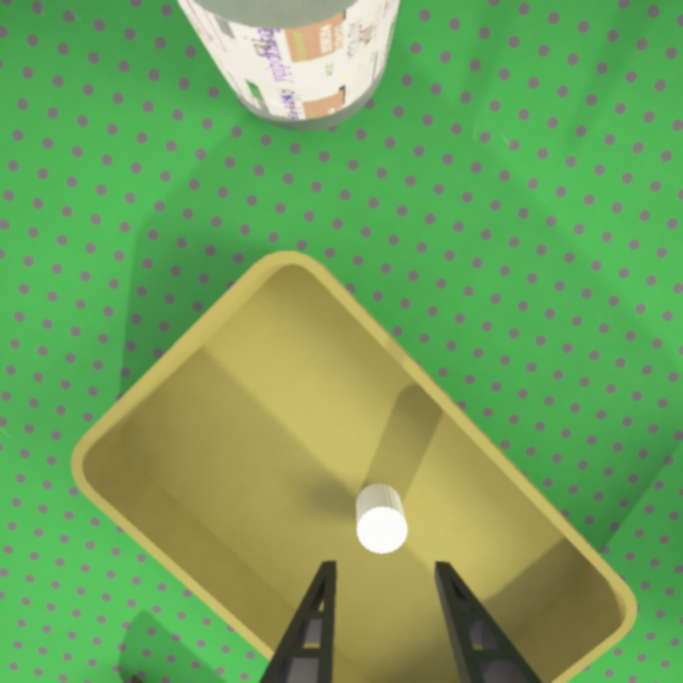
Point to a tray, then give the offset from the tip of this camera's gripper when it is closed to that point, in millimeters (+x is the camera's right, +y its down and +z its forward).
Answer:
(294, 473), offset (-32, -15, 48)

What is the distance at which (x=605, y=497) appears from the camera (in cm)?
19.1

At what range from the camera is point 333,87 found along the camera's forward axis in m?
0.13

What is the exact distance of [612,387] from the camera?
0.18 m

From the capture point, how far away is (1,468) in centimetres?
19.0

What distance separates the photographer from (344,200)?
6.80 inches

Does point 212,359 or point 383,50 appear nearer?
point 383,50

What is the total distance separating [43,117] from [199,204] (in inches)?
2.49

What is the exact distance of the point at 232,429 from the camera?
18.4cm

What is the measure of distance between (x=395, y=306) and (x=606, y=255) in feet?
0.27

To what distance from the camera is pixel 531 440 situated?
0.19m

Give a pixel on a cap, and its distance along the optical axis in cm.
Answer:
(381, 518), 16.9 cm

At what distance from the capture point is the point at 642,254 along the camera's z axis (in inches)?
6.91

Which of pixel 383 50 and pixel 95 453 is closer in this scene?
pixel 383 50

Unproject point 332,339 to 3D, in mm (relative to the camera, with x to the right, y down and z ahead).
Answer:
(-4, -1, 178)

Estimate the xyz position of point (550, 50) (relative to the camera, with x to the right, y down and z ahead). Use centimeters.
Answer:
(7.4, -10.3, 16.5)

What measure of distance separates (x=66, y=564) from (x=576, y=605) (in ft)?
0.69

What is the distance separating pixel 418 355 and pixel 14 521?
18.1cm
